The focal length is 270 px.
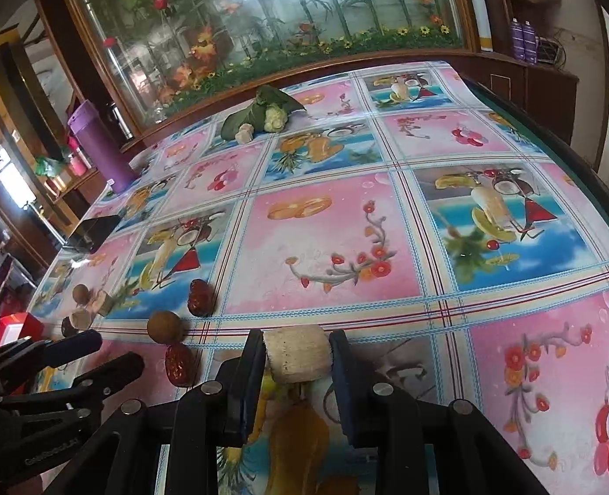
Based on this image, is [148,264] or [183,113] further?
[183,113]

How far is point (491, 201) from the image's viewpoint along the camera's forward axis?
0.167m

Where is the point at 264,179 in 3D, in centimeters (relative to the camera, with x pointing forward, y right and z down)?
(27.3, -4.1, -7.1)

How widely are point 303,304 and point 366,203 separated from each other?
9.5 cm

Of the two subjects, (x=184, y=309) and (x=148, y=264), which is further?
(x=148, y=264)

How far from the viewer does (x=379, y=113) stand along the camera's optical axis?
330 millimetres

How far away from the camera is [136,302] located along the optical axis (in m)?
0.200

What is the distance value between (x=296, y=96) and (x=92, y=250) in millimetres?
420

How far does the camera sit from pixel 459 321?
118 mm

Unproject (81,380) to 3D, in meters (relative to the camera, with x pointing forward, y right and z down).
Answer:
(0.095, -0.121, 0.070)

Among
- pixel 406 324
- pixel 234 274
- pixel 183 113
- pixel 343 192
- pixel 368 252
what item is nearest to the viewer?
pixel 406 324

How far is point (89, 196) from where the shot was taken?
133.9 cm

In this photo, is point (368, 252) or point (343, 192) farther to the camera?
point (343, 192)

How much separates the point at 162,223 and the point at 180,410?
0.267 m

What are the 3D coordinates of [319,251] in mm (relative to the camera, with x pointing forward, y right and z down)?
(180, 10, 3)

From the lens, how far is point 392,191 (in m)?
0.203

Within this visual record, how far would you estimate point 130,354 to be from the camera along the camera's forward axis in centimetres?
13.5

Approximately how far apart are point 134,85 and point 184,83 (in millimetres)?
355

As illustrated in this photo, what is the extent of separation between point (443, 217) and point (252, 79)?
1.244m

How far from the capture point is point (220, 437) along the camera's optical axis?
5.8 centimetres

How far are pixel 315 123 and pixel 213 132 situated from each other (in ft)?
0.737

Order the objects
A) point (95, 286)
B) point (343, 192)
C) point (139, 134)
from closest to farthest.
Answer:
point (343, 192) < point (95, 286) < point (139, 134)

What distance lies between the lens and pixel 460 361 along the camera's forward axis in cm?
10.4
